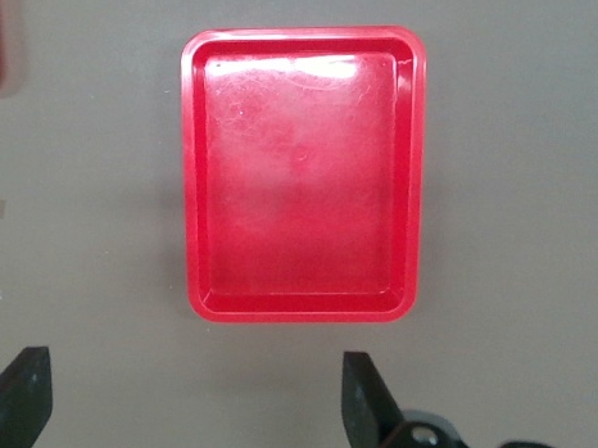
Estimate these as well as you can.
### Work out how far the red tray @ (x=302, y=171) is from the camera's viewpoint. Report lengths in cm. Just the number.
57.7

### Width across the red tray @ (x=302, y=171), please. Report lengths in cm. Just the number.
26.2

